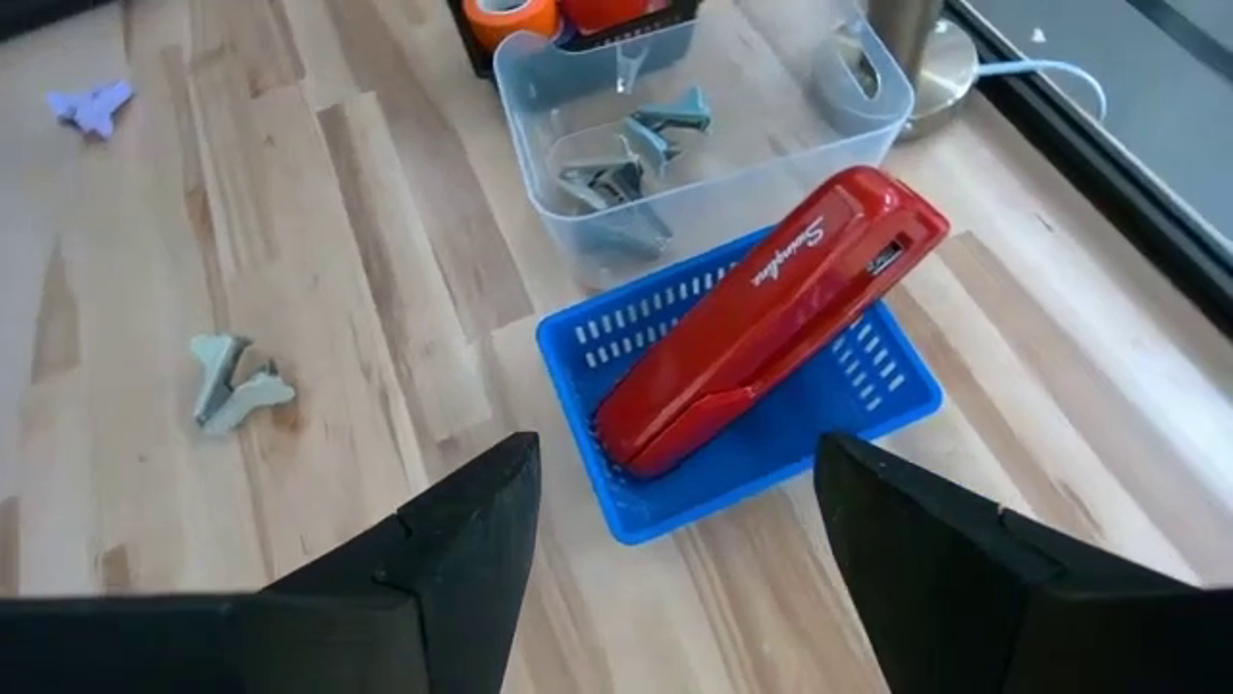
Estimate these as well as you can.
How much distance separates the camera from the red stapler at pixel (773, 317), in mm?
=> 242 millimeters
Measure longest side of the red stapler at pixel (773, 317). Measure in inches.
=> 6.4 inches
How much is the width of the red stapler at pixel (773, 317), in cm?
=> 4.9 centimeters
